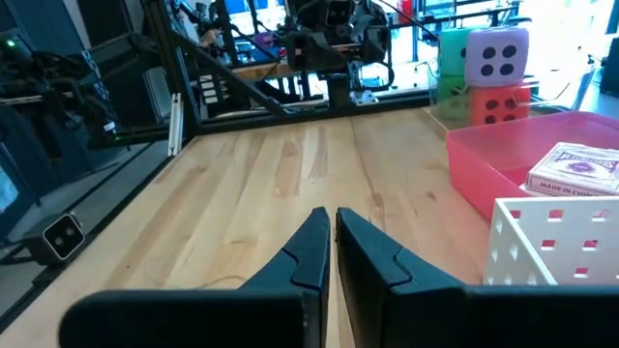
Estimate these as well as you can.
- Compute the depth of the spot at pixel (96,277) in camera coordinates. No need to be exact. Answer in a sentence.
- The spot at pixel (96,277) sits 35 centimetres from the camera.
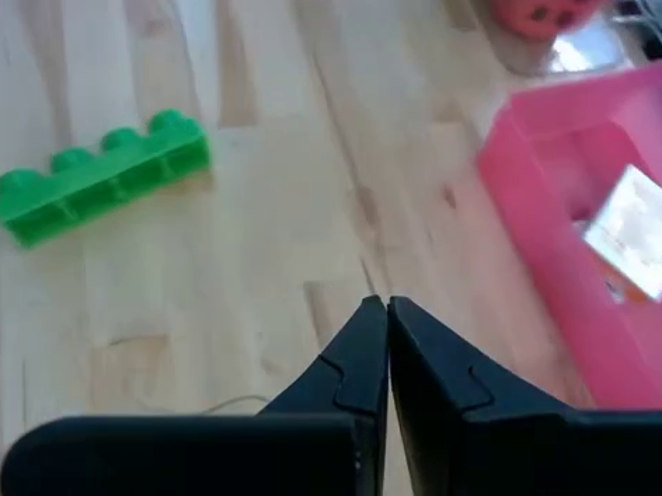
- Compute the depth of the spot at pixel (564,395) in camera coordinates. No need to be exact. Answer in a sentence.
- The spot at pixel (564,395) sits 31 centimetres from the camera.
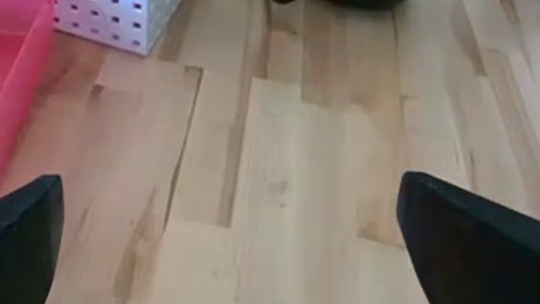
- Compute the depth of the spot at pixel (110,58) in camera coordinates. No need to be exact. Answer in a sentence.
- The spot at pixel (110,58) sits 44 centimetres from the camera.
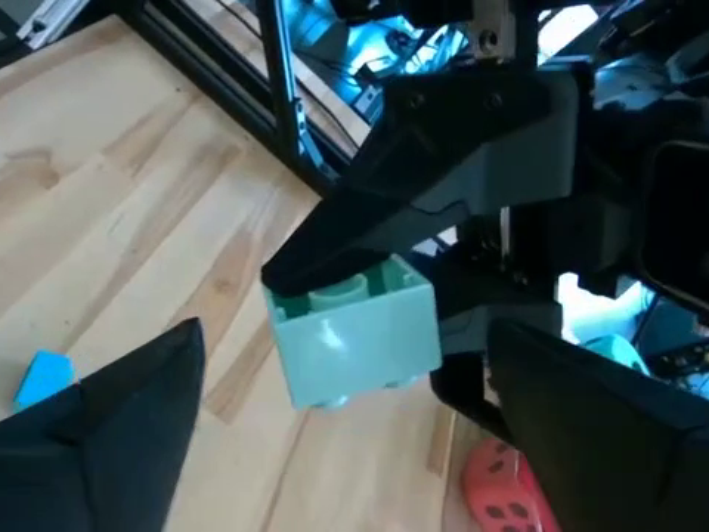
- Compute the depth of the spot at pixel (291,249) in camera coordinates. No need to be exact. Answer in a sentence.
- The spot at pixel (291,249) sits 11 centimetres from the camera.
